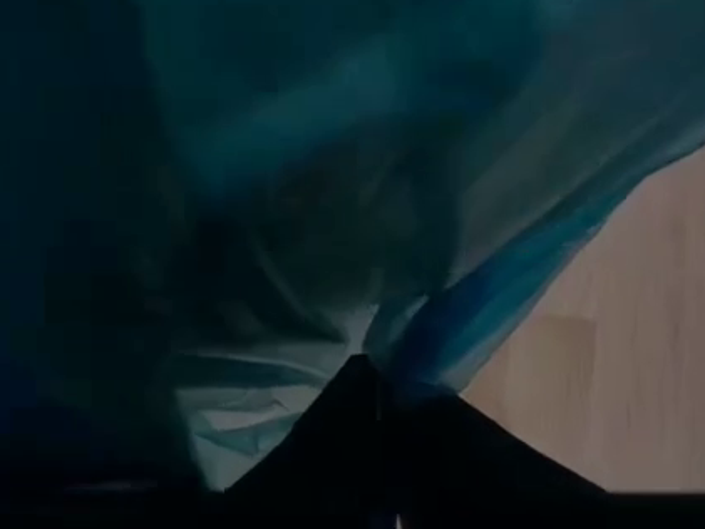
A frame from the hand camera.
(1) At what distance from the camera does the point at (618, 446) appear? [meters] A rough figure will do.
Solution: 0.28 m
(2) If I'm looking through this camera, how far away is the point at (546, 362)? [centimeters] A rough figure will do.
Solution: 30 cm
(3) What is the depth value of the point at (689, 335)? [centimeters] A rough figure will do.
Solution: 29 cm
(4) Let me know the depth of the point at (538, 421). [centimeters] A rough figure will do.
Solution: 29 cm
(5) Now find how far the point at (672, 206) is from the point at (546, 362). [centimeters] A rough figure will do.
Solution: 11 cm
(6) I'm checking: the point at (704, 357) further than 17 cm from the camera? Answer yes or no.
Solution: yes
